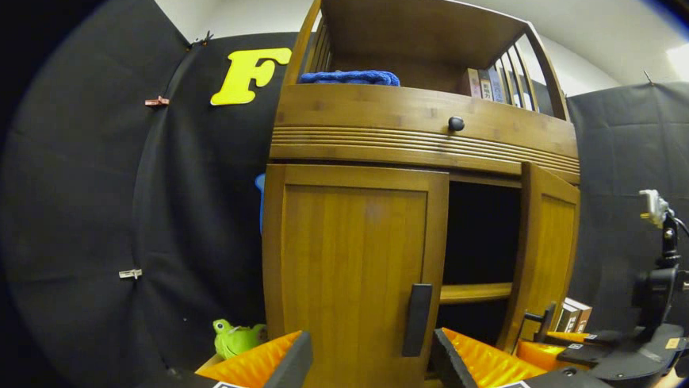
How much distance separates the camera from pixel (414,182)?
The depth is 36 centimetres.
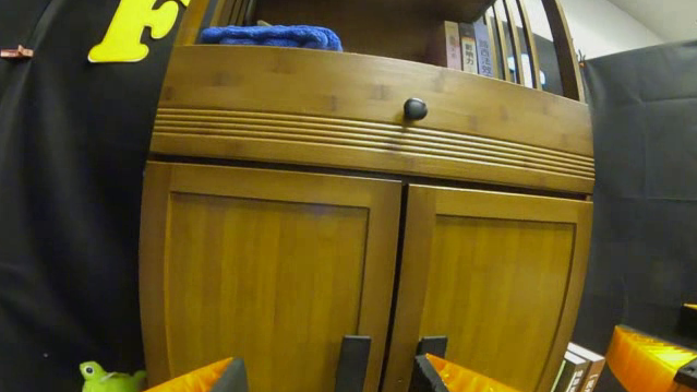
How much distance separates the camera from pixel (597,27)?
The depth is 112 centimetres.
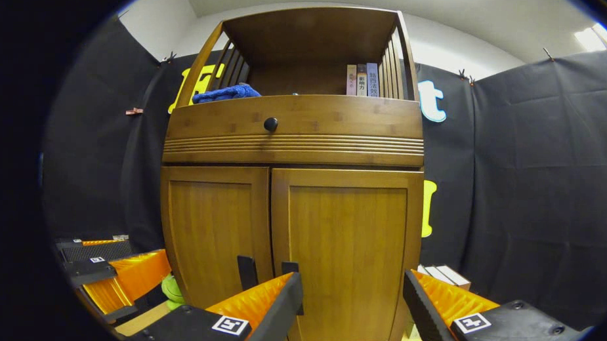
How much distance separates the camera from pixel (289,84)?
The depth is 83 centimetres.
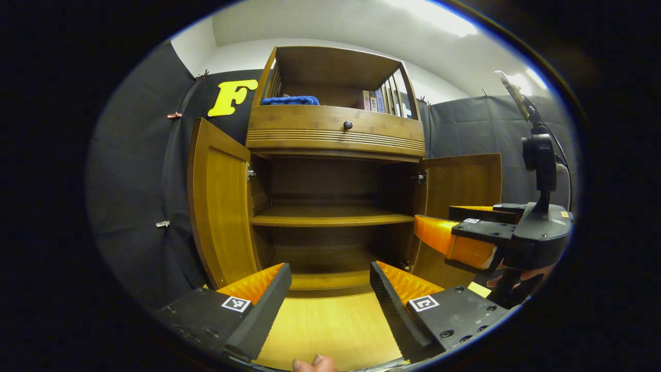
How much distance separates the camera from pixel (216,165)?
The depth is 20 centimetres.
